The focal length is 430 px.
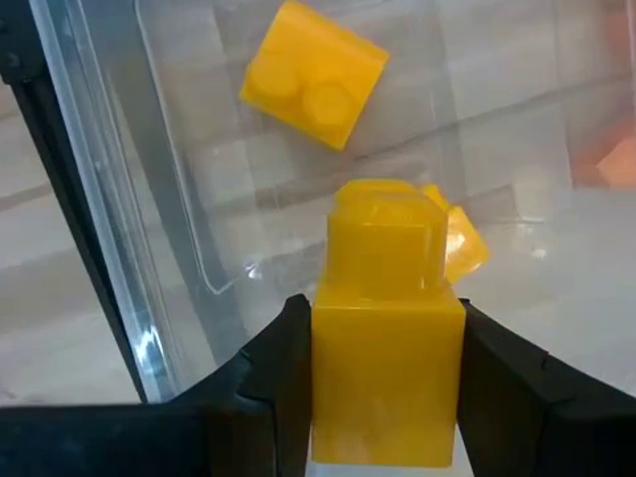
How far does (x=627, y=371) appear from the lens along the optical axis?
0.299 metres

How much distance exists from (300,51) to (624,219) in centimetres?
24.3

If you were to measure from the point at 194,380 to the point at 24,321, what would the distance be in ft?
0.399

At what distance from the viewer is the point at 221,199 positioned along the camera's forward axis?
28.7 centimetres

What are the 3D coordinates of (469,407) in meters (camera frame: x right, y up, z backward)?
(0.030, -0.034, -0.084)

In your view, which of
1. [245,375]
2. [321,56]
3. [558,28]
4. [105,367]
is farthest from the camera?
[105,367]

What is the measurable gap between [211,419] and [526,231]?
0.290m

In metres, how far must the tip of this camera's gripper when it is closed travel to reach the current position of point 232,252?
0.198

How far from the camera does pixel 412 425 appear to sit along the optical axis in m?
0.090

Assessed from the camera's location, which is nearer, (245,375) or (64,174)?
(245,375)

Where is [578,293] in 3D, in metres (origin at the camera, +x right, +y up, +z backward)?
(0.184, -0.039, -0.291)

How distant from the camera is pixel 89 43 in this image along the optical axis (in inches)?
10.76

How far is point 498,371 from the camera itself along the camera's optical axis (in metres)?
0.071

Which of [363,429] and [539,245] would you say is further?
[539,245]

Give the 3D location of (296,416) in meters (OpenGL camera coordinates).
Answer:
(-0.004, -0.031, -0.073)

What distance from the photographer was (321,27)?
231 millimetres

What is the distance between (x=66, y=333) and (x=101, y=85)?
0.550 ft

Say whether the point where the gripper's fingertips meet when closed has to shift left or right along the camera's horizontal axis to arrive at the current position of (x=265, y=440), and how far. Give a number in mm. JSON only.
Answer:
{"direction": "left", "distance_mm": 23}

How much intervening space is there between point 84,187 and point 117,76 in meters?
0.074

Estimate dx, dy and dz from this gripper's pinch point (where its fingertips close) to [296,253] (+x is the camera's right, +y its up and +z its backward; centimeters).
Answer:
(-3.1, 1.0, -18.3)

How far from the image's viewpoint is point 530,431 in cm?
6.1

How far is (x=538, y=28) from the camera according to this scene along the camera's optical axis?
0.868 ft

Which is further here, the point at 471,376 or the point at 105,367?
the point at 105,367

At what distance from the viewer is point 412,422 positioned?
0.296 feet

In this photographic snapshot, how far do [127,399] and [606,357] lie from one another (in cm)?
34.5

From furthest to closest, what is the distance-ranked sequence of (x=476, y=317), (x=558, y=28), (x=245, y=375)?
(x=558, y=28) > (x=476, y=317) > (x=245, y=375)

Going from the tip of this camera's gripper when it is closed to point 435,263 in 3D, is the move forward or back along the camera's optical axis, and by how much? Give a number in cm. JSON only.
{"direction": "back", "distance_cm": 1.7}
